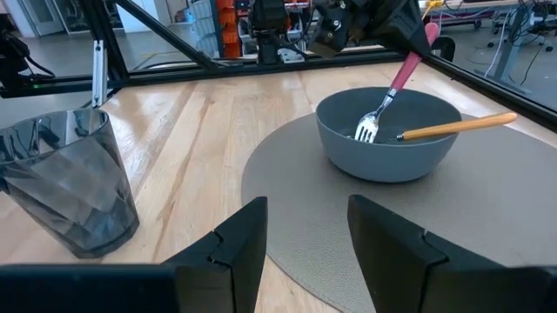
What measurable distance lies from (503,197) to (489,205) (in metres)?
0.02

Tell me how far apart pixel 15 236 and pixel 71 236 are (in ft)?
0.34

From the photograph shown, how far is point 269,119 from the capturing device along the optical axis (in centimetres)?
47.0

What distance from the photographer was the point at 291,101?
52.7 cm

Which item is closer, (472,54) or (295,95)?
(295,95)

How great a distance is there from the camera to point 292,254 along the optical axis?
244 millimetres

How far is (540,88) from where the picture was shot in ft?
8.08

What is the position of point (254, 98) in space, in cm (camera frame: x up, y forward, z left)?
(11.7, 55.3, 4.9)

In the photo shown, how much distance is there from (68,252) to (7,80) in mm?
629

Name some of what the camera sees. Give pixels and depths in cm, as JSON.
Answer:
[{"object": "grey bowl", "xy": [388, 147], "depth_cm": 26.4}, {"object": "round grey mat", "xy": [287, 191], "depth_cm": 31.4}, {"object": "wooden utensil", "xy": [457, 128], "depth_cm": 27.9}, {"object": "fork", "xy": [392, 92], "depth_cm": 33.6}]

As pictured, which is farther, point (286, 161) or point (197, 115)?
point (197, 115)

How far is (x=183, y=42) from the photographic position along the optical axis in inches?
25.32

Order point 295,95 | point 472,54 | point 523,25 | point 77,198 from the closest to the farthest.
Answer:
1. point 77,198
2. point 295,95
3. point 523,25
4. point 472,54

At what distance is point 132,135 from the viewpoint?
461 mm

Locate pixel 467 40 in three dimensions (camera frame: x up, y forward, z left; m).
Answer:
(1.614, 3.819, -2.581)

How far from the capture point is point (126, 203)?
26.4cm

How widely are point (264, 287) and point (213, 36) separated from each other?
2.84 m

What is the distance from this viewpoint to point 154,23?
613 millimetres
